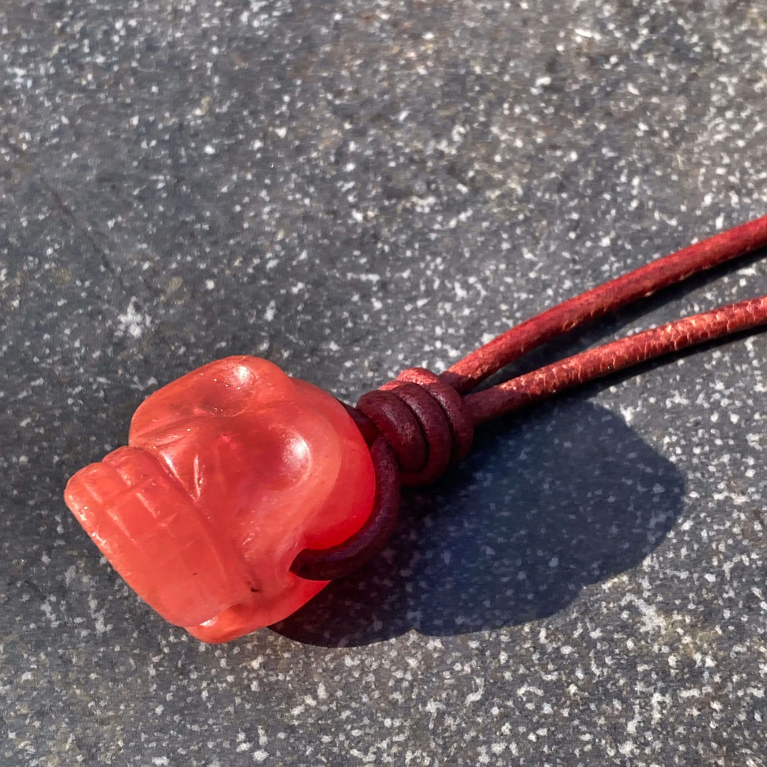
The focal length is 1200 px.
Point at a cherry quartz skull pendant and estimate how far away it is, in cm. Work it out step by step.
Pixel: (226, 494)
Opposite edges: (118, 571), (346, 412)
Span in pixels = sqrt((346 - 118)^2 + (571 - 412)^2) = 278 px
Real span: about 2.0 cm
Distance from the camera = focal length * real span / span in pixels = 1200 * 2.0 / 278 = 8.6 cm
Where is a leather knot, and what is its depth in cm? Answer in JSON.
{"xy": [419, 424], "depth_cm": 9.5}
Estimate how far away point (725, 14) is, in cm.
11.3
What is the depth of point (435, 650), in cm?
9.7
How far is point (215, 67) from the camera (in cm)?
11.5
